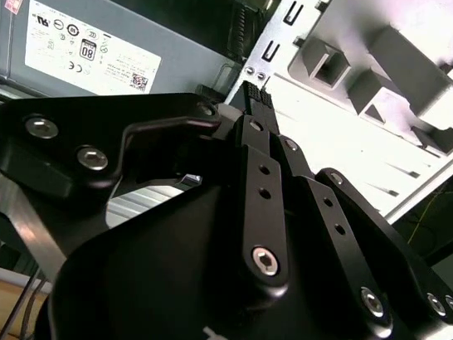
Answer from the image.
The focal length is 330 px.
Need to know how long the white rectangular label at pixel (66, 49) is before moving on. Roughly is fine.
8 cm end to end.
